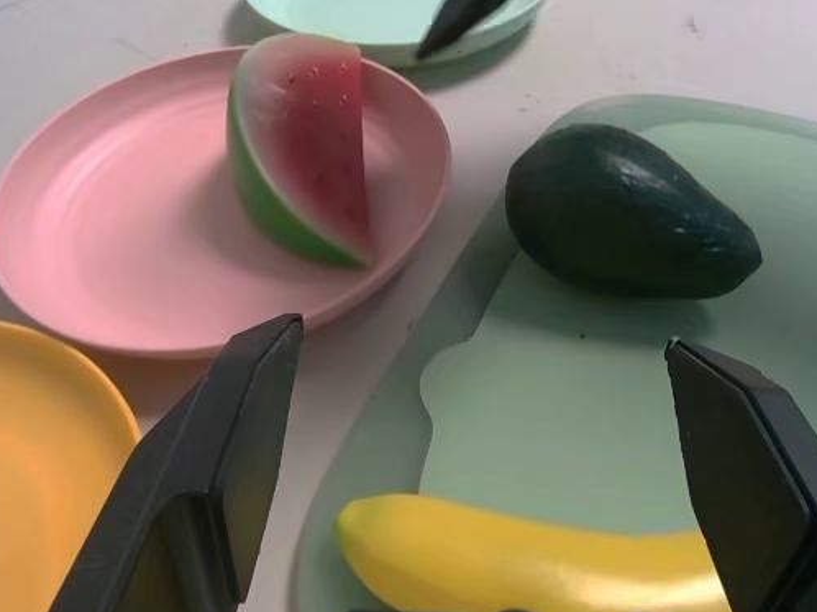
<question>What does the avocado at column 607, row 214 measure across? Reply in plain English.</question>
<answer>0.057 meters or so.</answer>
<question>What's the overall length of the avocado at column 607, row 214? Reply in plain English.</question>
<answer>I'd put the avocado at column 607, row 214 at 0.086 meters.</answer>
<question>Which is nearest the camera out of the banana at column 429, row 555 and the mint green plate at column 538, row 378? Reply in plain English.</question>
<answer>The banana is closest.</answer>
